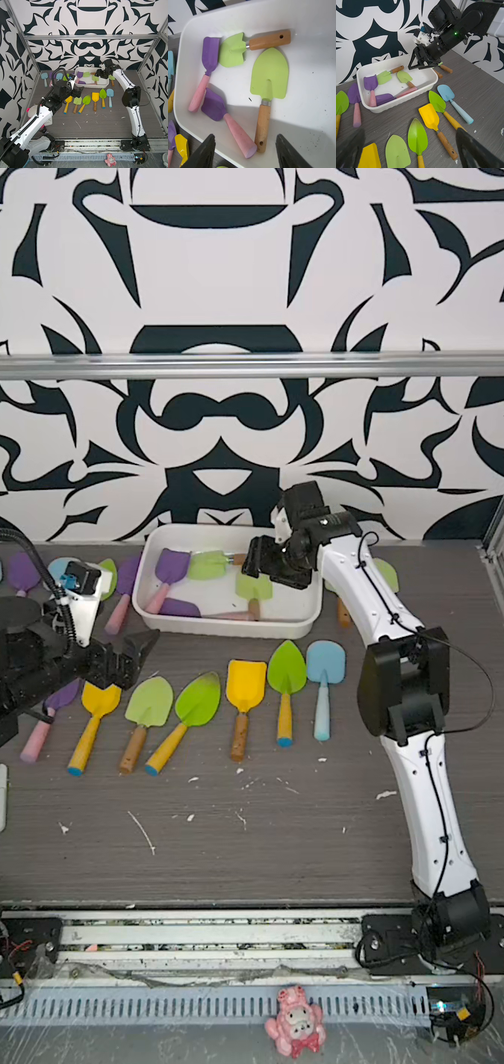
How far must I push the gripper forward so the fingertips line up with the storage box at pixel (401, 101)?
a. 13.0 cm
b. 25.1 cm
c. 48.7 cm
b.

